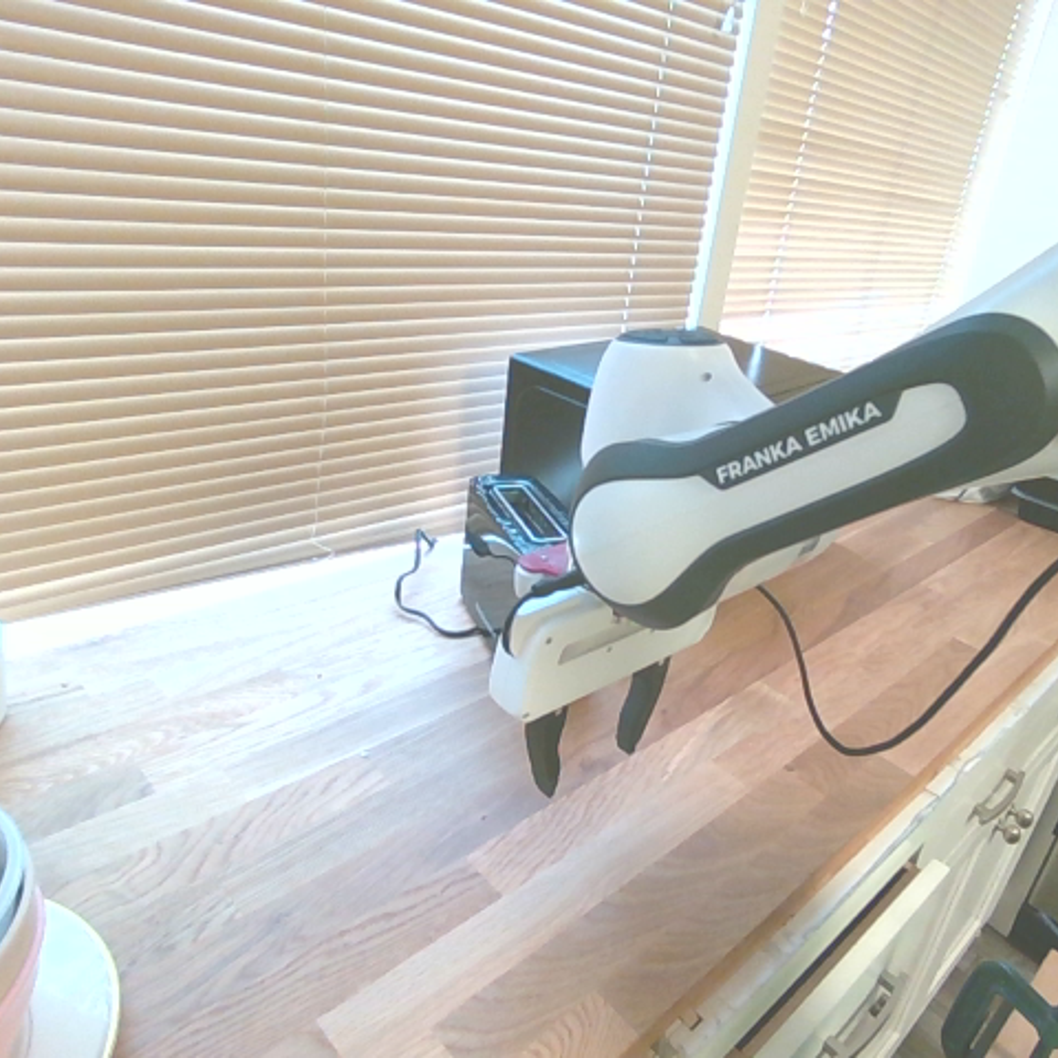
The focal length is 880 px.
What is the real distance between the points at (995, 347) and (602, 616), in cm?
32.8
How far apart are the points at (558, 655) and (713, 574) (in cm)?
19.2
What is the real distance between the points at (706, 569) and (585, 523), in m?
0.071
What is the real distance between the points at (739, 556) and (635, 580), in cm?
5.6
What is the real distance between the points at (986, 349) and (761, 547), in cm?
13.0
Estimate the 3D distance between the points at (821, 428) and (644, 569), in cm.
11.3
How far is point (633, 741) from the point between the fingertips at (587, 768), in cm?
4.3
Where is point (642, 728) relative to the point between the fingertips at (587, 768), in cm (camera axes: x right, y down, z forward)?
4.4, -2.8, 1.3
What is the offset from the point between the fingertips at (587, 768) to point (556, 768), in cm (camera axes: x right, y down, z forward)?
-1.9, -1.4, -5.1
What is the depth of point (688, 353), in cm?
52.4
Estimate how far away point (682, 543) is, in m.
0.426
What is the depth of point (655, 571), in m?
0.435
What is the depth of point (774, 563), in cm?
48.5
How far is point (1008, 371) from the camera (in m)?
0.342
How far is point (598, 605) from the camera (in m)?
0.592
